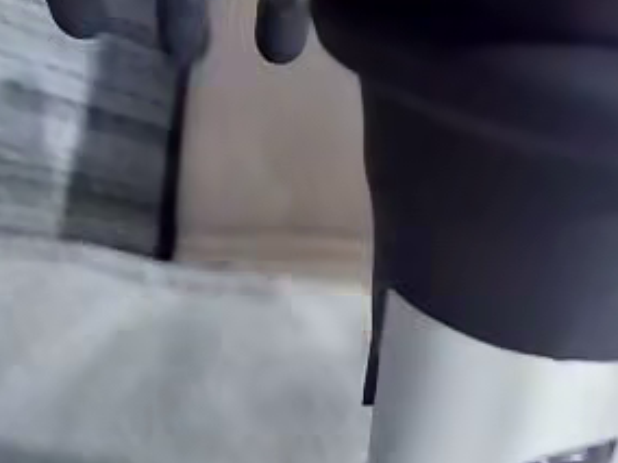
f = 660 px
<question>I need to know: is the spot at pixel 455,253 over 10 cm from the camera? (yes/no)</question>
<answer>no</answer>
<question>How long would a straight line from the spot at pixel 566,438 to the spot at pixel 455,253 be, in centimetres?</question>
<answer>2.5 cm</answer>
<question>What depth does the camera see the spot at pixel 540,385 at, in centimetres?</question>
<answer>6.8 cm</answer>
<question>Estimate how far the spot at pixel 29,448 lies from the spot at pixel 431,240 in the physical scene. In centimetres, please.</question>
<answer>10.2 cm</answer>
<question>distance between the spot at pixel 540,385 and the spot at pixel 490,74, in centimetres?</question>
<answer>3.3 cm</answer>
<question>Depth estimate for the spot at pixel 431,240, please. In centimetres, please.</question>
<answer>6.3 cm</answer>
<question>Estimate the distance from the camera to the spot at pixel 29,448. In centimetres, please.</question>
<answer>13.1 cm</answer>
<question>Which is the more distant of the spot at pixel 490,74 and the spot at pixel 566,438?</question>
<answer>the spot at pixel 566,438</answer>
